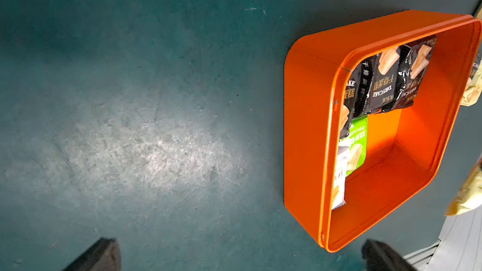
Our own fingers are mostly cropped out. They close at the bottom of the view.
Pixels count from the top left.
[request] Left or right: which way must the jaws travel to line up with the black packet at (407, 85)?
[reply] Right
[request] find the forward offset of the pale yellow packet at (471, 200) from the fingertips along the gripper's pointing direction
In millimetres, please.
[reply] Roughly 88 mm
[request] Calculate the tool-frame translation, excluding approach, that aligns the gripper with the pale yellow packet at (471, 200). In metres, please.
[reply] Right by 0.179 m; down by 0.060 m
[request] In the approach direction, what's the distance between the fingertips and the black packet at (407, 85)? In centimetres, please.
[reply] Roughly 17.1 cm
